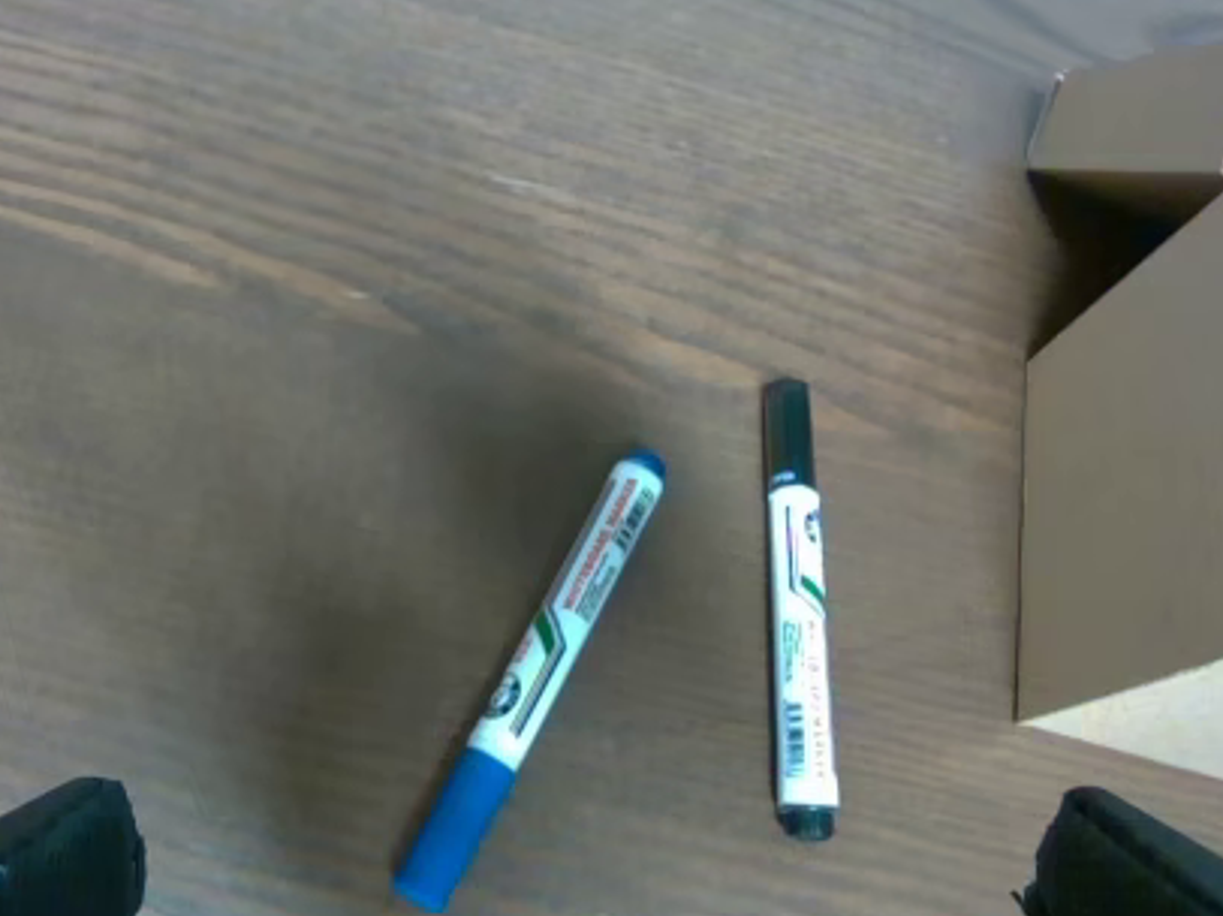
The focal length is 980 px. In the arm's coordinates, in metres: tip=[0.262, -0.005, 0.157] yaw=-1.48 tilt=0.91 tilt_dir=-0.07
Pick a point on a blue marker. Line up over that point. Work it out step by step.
Blue marker: pixel (471, 796)
Going straight down, the gripper lands at: (441, 902)
Error right in the image ≈ 0.005 m
Error up in the image ≈ 0.025 m
Image right, in the arm's axes = (cos(yaw), sin(yaw)) = (cos(-1.48), sin(-1.48)) = (0.091, -0.996)
Image up, in the arm's axes = (-sin(yaw), cos(yaw)) = (0.996, 0.091)
Move = error right * image right + error up * image up = 0.005 * (0.091, -0.996) + 0.025 * (0.996, 0.091) = (0.025, -0.003) m
Target = tip + move = (0.262, -0.005) + (0.025, -0.003) = (0.287, -0.008) m
Distance to move = sqrt(0.025^2 + (-0.003)^2) = 0.025 m
Lined up before the move (within 0.02 m)? 0.025 >= 0.02, so no
